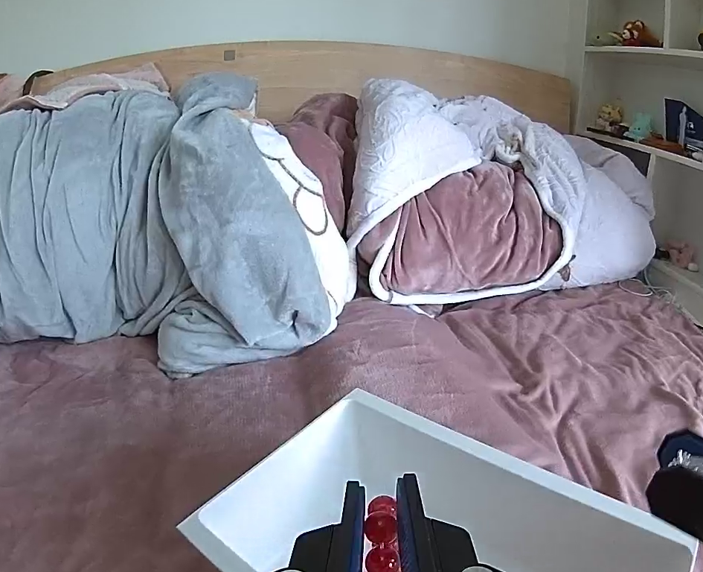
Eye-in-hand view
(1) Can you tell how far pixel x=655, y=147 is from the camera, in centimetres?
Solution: 101.8 centimetres.
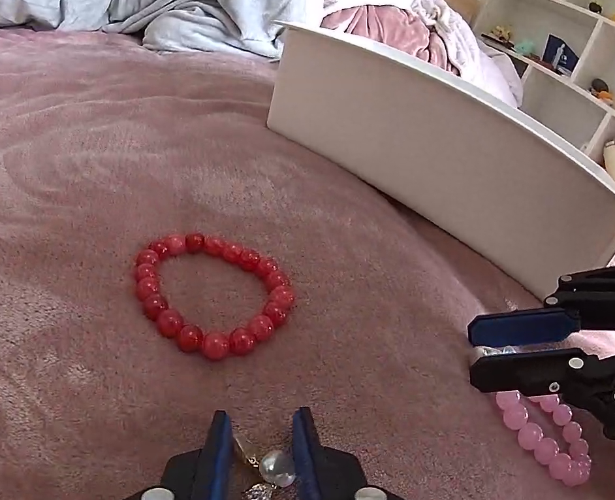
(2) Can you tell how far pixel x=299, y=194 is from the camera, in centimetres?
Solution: 24.1 centimetres.
